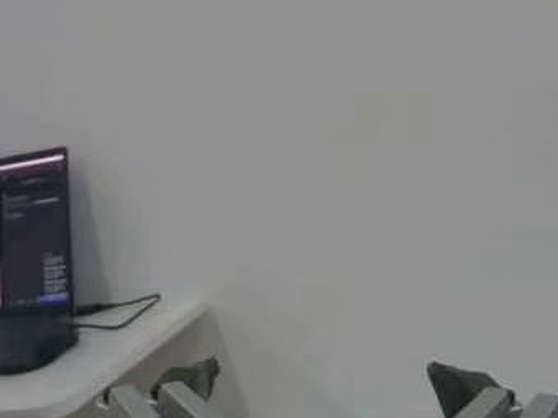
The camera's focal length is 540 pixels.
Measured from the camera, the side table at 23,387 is 52.5 centimetres away.
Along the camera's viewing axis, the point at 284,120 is 76.1 centimetres out.
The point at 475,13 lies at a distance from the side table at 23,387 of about 67.3 centimetres.
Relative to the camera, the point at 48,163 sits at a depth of 83.3 centimetres.
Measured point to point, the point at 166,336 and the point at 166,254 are 17.3 centimetres apart.
